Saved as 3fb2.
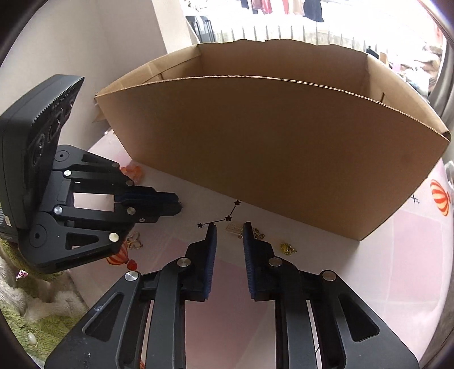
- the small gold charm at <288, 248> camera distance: 12.4 centimetres.
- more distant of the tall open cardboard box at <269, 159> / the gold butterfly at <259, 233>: The gold butterfly.
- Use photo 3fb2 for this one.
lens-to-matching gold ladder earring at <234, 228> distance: 14.2 centimetres.
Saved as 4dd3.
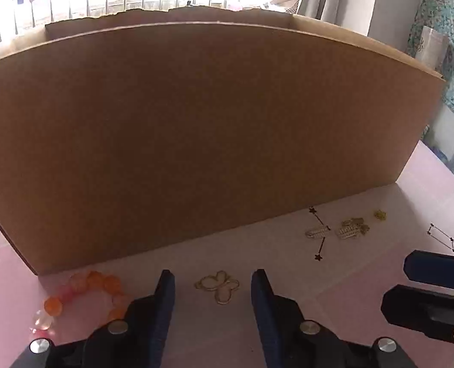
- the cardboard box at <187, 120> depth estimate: 9.5 centimetres.
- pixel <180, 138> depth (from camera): 9.9 centimetres.
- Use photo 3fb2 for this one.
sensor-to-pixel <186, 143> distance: 12.2 centimetres.
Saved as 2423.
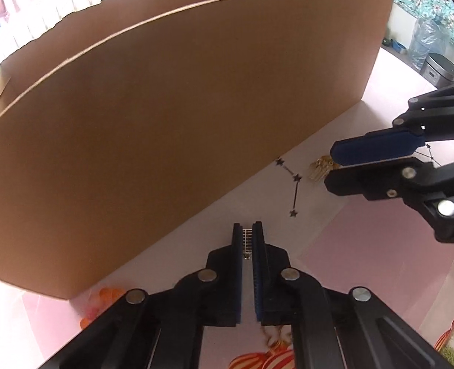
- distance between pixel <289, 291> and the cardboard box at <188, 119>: 7.2 centimetres.
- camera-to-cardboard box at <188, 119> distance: 8.3 centimetres.
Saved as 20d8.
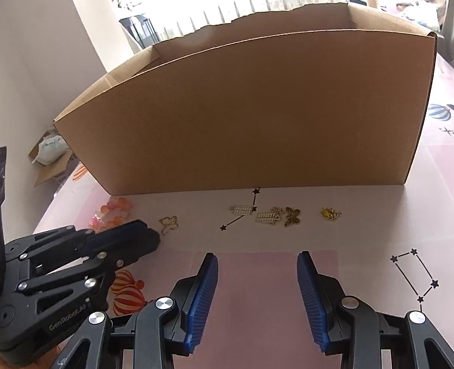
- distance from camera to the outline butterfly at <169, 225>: 19.1 centimetres.
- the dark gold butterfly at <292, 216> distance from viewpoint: 15.6 centimetres.
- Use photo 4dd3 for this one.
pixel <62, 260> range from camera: 11.5 centimetres.
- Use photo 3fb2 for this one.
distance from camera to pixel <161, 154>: 15.9 centimetres.
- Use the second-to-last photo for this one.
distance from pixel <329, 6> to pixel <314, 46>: 2.3 centimetres.
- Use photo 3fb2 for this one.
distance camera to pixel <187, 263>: 7.8 centimetres.
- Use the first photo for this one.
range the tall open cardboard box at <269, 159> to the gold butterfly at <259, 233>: 6.7 centimetres.
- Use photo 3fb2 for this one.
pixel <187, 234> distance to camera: 14.5 centimetres.
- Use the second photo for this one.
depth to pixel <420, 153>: 29.0 centimetres.
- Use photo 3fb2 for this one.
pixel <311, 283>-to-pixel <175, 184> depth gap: 11.7 centimetres.
